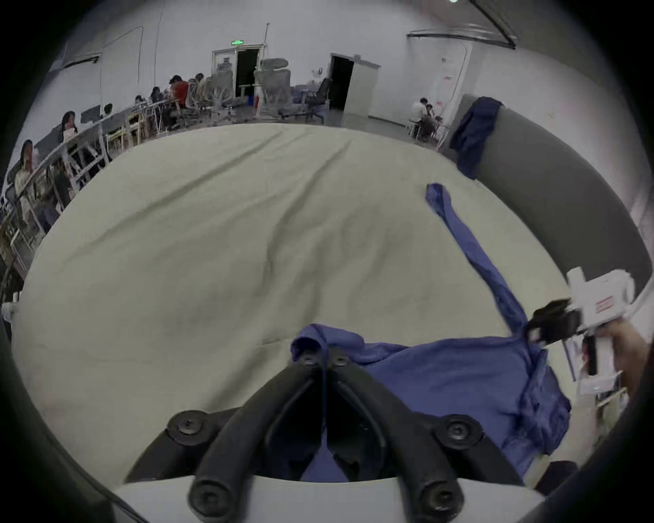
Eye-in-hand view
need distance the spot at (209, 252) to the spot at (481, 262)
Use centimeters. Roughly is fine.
Somewhere around 46 centimeters.
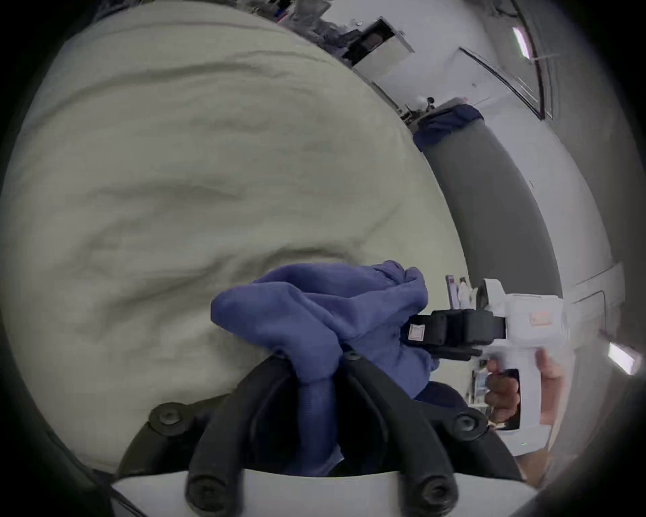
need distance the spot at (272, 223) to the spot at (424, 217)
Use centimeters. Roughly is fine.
Somewhere around 46 centimeters.
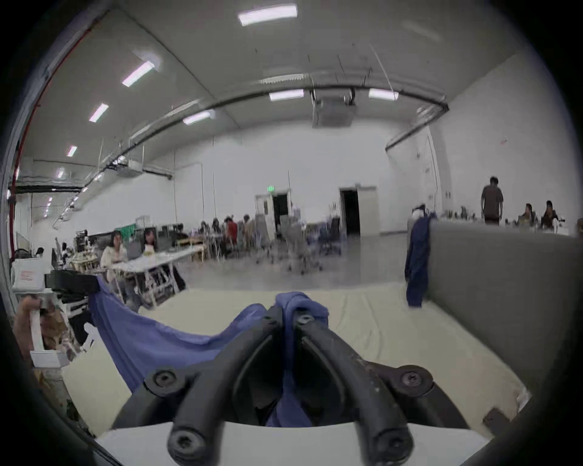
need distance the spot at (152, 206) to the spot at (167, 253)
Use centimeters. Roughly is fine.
Somewhere around 877 centimeters.
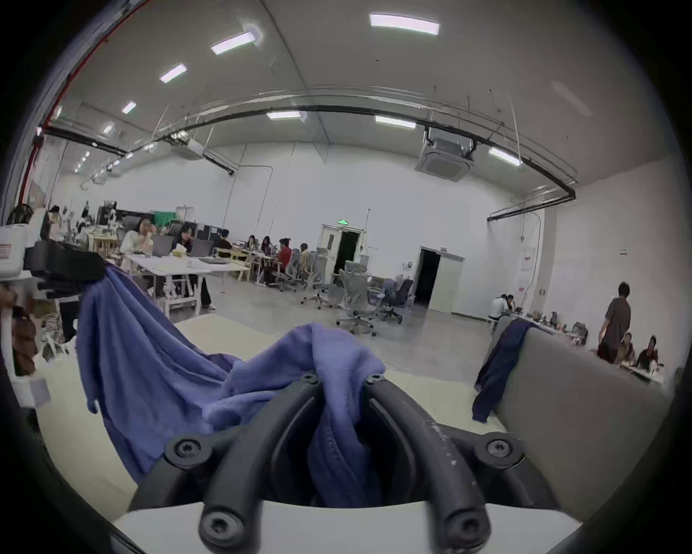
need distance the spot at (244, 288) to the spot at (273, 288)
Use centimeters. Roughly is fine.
Somewhere around 84 centimeters.
